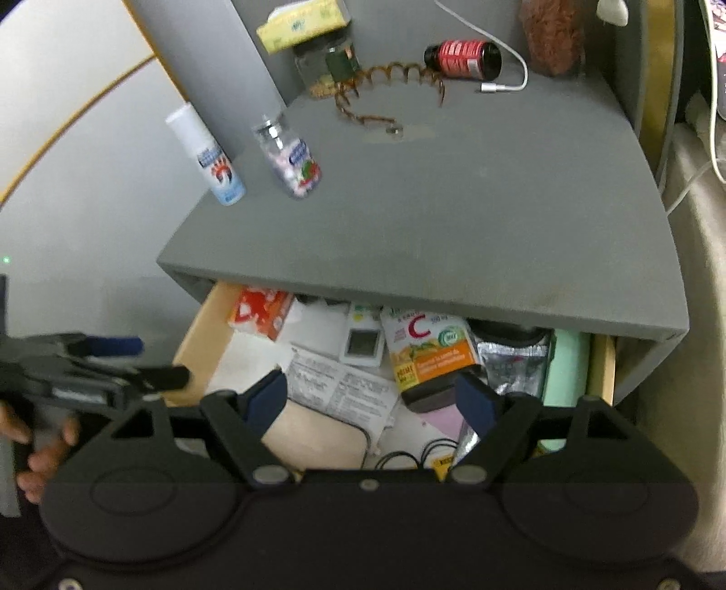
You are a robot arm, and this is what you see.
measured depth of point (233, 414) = 7.8 cm
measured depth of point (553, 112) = 26.0 cm
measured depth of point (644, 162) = 19.0 cm
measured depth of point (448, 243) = 21.1 cm
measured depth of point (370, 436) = 29.3 cm
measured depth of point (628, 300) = 14.7 cm
